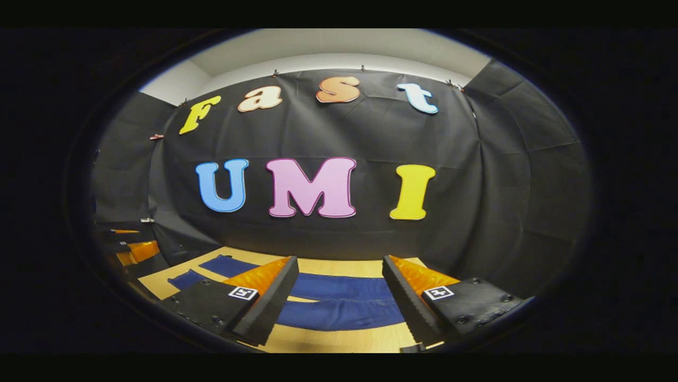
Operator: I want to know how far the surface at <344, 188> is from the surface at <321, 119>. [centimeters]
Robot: 35.5 cm.
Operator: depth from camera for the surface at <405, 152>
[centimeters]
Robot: 67.1 cm.
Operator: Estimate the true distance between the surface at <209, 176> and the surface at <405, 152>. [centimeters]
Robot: 95.1 cm.
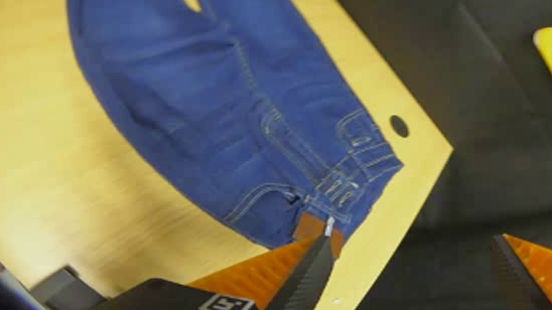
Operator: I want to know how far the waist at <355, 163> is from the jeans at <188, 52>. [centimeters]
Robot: 28.1 cm.
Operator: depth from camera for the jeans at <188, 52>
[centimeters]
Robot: 37.0 cm.
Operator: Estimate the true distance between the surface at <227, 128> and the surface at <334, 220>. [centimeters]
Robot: 17.9 cm.
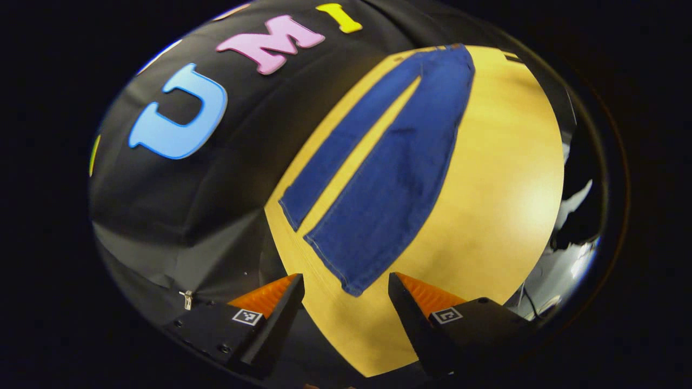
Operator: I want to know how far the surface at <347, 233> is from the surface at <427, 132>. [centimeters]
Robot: 26.8 cm.
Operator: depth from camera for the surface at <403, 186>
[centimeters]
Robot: 27.6 cm.
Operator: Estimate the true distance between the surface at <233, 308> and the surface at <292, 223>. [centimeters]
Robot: 40.4 cm.
